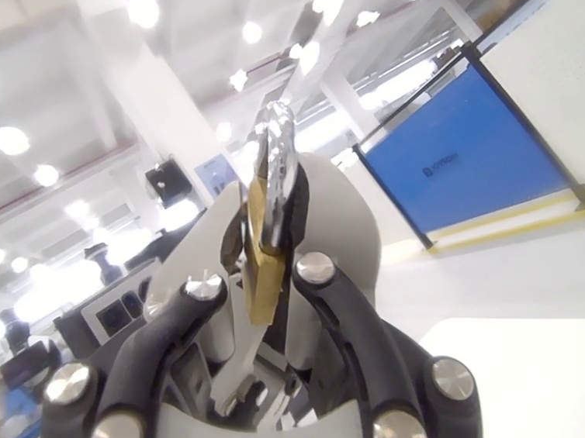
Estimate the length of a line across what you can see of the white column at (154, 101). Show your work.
Real size: about 153.3 cm
Endpoints: (94, 14), (199, 165)
Size in the image = sqrt((199 - 94)^2 + (165 - 14)^2) = 184 px
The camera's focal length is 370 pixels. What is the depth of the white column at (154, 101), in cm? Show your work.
Depth = focal length * real size / size in the image = 370 * 153.3 / 184 = 308.3 cm
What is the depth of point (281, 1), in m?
5.055
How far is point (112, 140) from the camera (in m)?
5.642
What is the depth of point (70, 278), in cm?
697.1
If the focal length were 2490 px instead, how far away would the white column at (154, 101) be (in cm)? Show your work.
Depth = focal length * real size / size in the image = 2490 * 153.3 / 184 = 2074.5 cm
